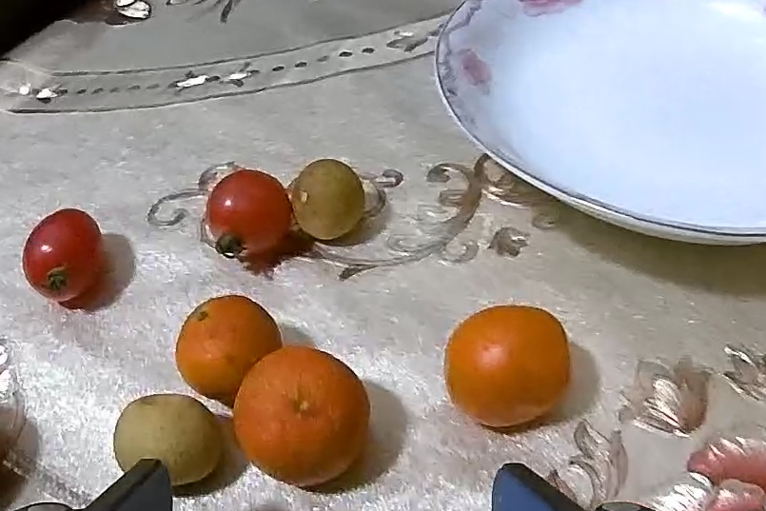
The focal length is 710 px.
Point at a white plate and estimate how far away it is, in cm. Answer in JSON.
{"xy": [681, 94], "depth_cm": 23.9}
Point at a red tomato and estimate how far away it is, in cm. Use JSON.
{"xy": [63, 253], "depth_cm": 22.5}
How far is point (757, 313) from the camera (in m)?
0.183
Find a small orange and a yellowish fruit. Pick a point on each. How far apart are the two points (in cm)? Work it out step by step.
Small orange: pixel (507, 356), depth ≈ 16.7 cm
Yellowish fruit: pixel (174, 429), depth ≈ 17.9 cm
Offset in the image plane ≈ 8.6 cm
Depth offset = 17.9 − 16.7 = 1.2 cm
Total distance = √(offset in the image plane² + depth offset²) = √(8.6² + 1.2²) = 8.7 cm
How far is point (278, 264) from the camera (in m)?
0.234
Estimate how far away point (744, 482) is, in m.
0.154
